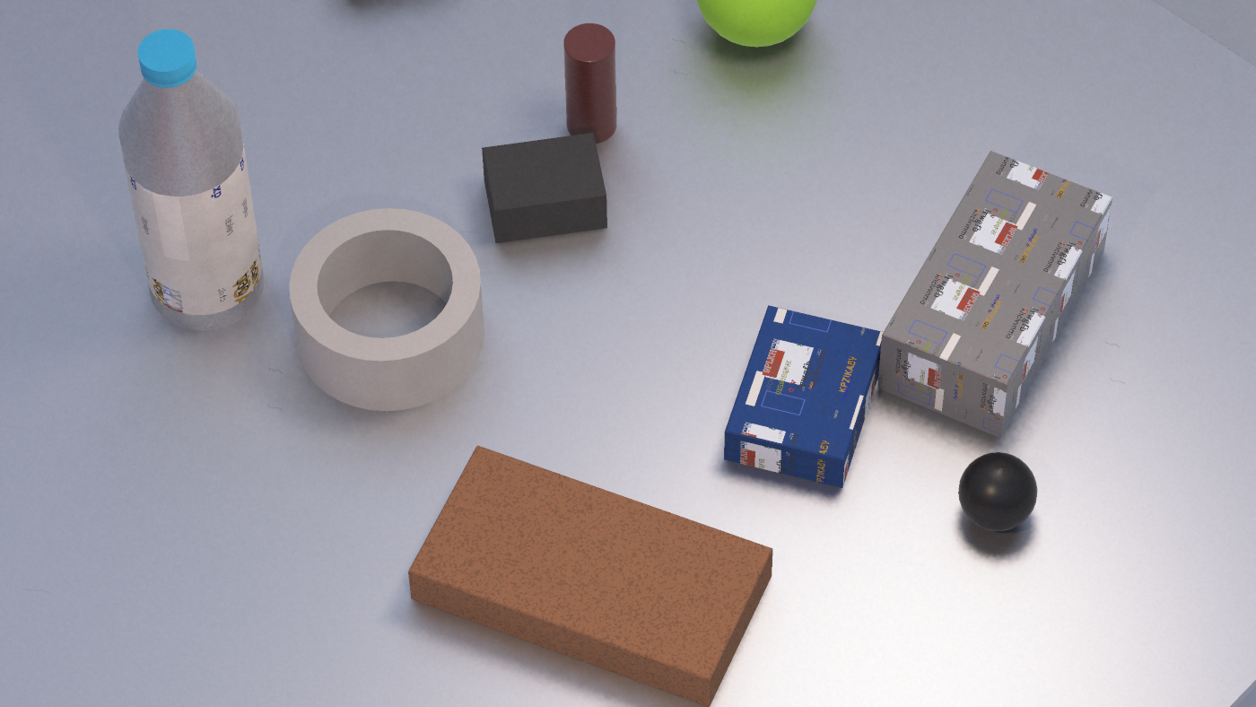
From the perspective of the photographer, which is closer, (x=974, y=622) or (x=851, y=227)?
(x=974, y=622)

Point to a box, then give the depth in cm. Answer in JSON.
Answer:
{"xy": [545, 187], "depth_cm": 206.8}

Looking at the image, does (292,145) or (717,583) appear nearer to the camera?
(717,583)

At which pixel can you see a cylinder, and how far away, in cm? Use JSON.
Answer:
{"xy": [590, 81], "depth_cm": 208.1}

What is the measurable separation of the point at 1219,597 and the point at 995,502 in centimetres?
13.2

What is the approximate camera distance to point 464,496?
6.385 ft

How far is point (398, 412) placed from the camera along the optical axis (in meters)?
2.015

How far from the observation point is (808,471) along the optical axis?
197.7 centimetres

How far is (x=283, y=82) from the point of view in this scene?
7.083 feet

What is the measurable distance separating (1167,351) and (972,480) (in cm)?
16.8

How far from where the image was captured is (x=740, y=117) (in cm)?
213.9

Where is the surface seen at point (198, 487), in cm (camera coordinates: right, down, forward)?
(-23.8, 7.4, 198.7)

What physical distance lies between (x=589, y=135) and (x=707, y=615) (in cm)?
33.4

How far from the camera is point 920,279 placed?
2.001 metres

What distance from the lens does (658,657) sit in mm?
1885

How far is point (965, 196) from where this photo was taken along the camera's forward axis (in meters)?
2.035

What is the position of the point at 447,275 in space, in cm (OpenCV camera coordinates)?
(-10.2, -4.4, 203.2)

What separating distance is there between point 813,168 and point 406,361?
11.45 inches
